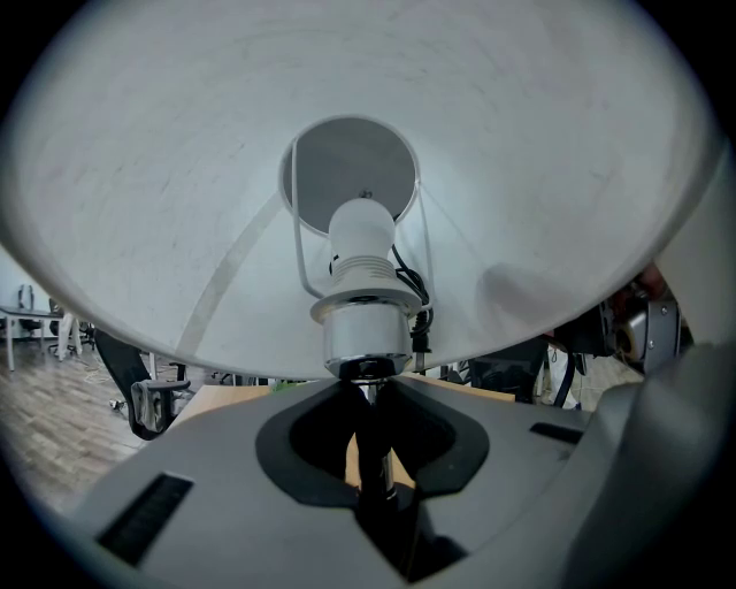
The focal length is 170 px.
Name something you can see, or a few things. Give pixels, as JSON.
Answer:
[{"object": "white bulb socket", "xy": [363, 246]}, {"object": "shade", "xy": [173, 173]}, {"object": "thin lamp stem", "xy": [389, 472]}]

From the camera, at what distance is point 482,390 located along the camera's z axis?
0.703m
